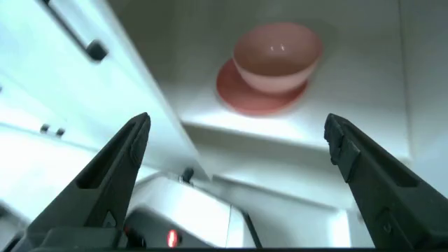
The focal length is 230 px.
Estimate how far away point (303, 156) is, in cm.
61.1
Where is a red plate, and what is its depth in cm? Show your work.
Location: (262, 98)
Opposite edges: (216, 80), (291, 103)
Apparent size = √((291 − 216)² + (103 − 80)²) = 78 px
Physical size ≈ 14.5 cm
Depth = focal length × physical size / apparent size = 230 × 14.5 / 78 = 42.8 cm
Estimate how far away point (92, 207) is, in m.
0.067
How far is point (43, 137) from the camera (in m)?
1.050
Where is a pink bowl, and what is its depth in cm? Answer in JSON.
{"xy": [278, 54], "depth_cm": 41.7}
